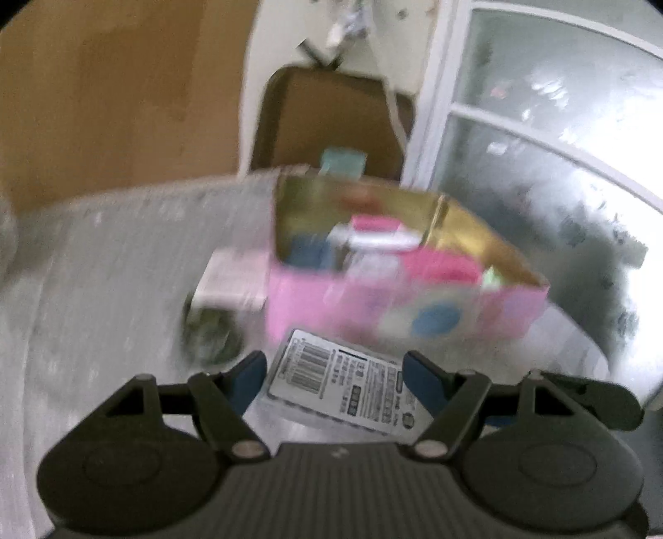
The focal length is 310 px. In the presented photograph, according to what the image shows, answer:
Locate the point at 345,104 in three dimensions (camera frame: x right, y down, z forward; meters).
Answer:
(0.013, -0.320, 0.494)

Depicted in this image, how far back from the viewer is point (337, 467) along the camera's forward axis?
5.3 centimetres

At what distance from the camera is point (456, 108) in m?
0.568

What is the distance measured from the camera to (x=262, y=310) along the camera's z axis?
0.822 ft

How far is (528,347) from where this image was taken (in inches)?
10.84

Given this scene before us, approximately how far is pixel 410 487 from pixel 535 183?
0.603 metres

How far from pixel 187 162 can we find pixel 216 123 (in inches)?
3.10

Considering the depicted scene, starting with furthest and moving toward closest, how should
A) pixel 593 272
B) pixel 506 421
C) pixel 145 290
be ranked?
pixel 593 272
pixel 145 290
pixel 506 421

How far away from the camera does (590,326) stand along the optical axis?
1.420 ft

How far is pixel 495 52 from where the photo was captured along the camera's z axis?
44.6cm

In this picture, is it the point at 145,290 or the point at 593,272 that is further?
the point at 593,272

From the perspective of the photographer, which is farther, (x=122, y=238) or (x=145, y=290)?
(x=122, y=238)

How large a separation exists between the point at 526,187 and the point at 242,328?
0.554 metres

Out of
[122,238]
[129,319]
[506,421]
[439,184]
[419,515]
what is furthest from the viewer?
[439,184]

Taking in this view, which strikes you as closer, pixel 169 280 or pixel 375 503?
pixel 375 503

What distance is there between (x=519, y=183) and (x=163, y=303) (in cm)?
60.8

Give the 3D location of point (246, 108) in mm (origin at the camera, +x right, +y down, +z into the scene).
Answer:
(-149, -282, 430)

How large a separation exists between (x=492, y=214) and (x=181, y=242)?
568 mm

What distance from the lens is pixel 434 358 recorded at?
243 mm

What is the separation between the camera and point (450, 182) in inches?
25.23

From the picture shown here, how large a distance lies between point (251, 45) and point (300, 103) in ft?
0.442

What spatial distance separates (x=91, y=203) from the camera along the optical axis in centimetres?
34.8

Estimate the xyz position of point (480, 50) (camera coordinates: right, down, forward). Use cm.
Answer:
(30.3, -49.2, 46.8)
